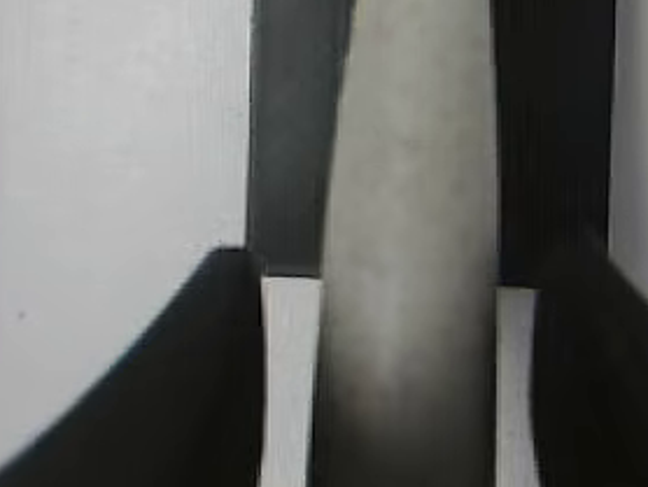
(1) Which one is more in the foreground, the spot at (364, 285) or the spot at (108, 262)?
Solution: the spot at (364, 285)
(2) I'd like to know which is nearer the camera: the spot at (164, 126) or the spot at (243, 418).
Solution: the spot at (243, 418)
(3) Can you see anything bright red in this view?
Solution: No, nothing bright red is visible.
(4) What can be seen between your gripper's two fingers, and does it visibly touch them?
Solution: A long, pale grey object appears between your fingers, with a visible gap on each side.
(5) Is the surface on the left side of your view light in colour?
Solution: Yes, the surface on the left is a light grey or white.
